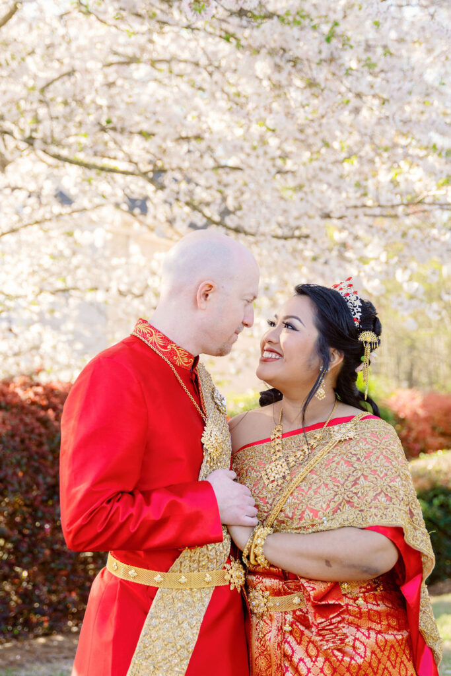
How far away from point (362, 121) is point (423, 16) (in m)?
0.96

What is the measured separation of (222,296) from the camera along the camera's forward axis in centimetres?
243

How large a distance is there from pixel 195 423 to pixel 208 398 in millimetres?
229

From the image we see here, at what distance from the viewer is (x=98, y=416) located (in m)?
2.10

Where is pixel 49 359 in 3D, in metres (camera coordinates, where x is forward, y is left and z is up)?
(8.48, 2.23, -0.27)

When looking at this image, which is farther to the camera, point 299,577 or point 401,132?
point 401,132

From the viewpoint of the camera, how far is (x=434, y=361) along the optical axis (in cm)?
2506

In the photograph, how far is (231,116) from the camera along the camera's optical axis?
248 inches

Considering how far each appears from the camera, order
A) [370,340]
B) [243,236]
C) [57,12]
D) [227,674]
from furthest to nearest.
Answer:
[243,236], [57,12], [370,340], [227,674]

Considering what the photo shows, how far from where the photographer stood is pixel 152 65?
19.0 ft

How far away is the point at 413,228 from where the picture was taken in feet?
23.6

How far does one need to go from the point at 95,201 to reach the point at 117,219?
1.79m

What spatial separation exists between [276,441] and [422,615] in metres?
0.87

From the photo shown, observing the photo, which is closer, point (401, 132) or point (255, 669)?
point (255, 669)

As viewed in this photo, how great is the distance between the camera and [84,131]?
6.10m

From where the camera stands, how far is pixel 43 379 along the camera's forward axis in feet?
25.5

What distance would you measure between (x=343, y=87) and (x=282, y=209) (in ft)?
4.21

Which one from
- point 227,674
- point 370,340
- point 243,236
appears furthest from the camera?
point 243,236

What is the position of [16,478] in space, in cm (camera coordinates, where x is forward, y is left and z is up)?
(485, 152, -103)

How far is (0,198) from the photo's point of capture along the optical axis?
6992 millimetres

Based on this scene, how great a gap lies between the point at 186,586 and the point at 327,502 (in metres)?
0.60

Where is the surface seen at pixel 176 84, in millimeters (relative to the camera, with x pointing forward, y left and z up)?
(6203, 455, 2362)
